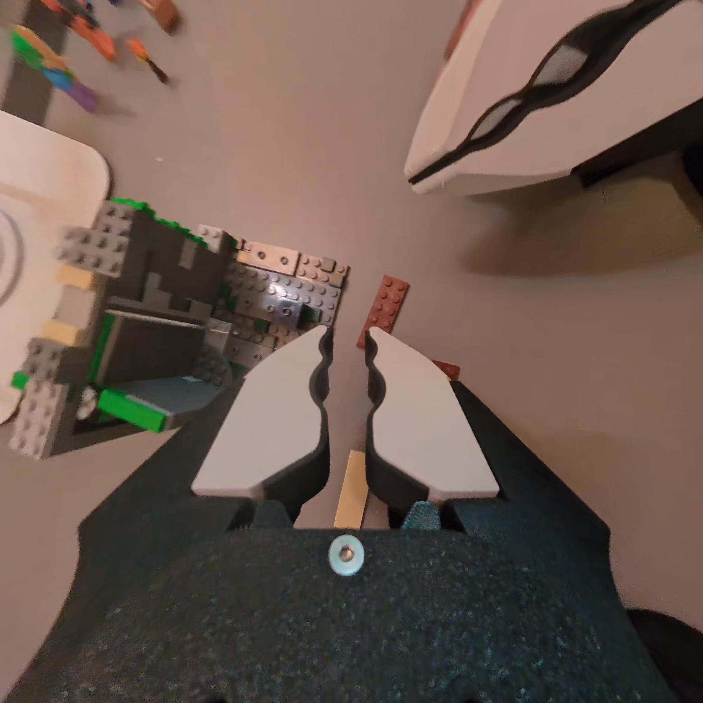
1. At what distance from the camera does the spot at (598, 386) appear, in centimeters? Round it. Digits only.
17
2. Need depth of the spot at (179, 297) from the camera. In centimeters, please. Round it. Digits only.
17
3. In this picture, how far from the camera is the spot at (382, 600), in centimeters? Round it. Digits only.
4
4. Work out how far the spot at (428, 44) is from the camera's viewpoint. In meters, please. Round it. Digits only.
0.19
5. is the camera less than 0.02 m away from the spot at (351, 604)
no
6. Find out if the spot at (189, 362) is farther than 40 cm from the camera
no
